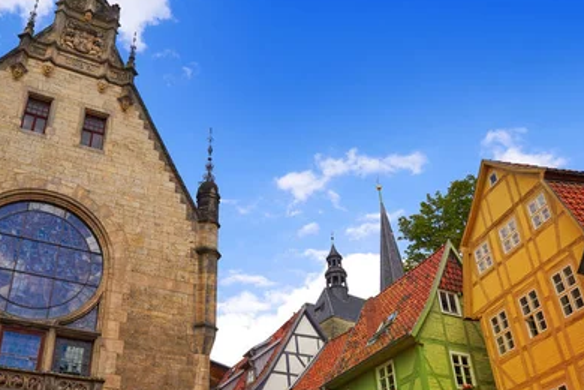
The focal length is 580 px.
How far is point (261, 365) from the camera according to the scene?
28420mm

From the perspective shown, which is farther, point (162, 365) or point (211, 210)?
point (211, 210)

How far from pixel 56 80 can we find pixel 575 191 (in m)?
16.6

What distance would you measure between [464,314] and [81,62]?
15727 mm

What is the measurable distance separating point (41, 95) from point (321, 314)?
3869 cm

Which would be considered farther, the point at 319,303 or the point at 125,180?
the point at 319,303

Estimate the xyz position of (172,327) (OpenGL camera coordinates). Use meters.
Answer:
(-3.45, -3.83, -16.58)

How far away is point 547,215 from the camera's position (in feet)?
55.7

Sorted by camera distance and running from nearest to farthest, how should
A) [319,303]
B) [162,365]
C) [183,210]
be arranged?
[162,365] < [183,210] < [319,303]

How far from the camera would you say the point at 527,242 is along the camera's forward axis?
17474 millimetres

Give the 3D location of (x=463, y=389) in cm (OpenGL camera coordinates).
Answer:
(542, -616, -1856)

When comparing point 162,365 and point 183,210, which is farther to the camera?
point 183,210

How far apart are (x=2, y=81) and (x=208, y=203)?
756 cm

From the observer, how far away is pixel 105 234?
1715cm

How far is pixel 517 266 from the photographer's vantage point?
17766 millimetres

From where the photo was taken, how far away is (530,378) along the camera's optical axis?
16.4 meters

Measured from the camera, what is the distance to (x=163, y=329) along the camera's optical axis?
1644 centimetres

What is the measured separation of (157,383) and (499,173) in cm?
1253

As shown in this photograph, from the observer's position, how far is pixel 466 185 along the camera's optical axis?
27032mm

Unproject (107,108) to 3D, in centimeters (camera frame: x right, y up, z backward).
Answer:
(-627, 291, -1961)

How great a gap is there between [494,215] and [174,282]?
10468mm

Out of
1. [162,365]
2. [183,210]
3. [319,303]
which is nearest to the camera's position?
[162,365]

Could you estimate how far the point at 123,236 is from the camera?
17.4 m
